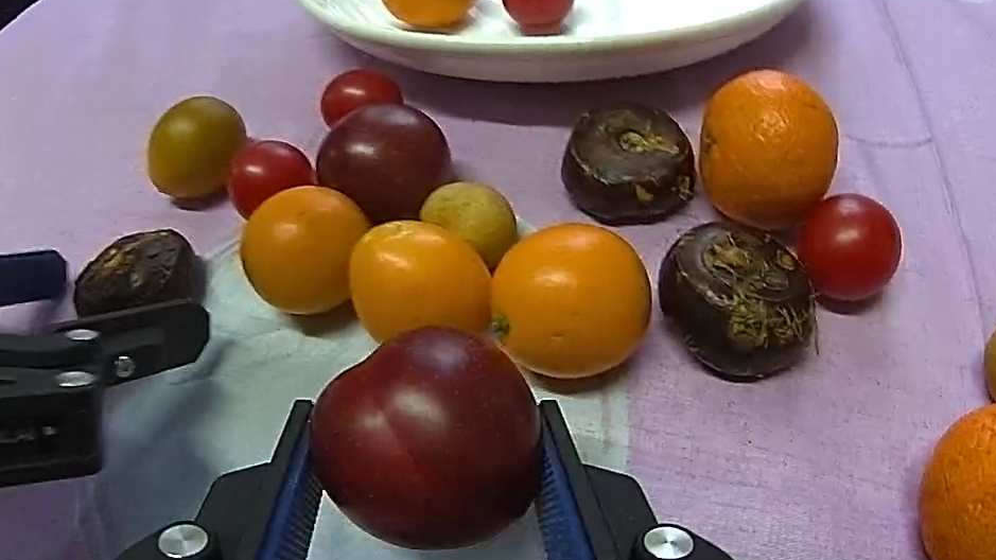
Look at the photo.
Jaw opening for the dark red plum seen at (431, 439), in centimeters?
3.8 cm
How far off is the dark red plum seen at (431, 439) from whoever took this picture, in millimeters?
97 mm
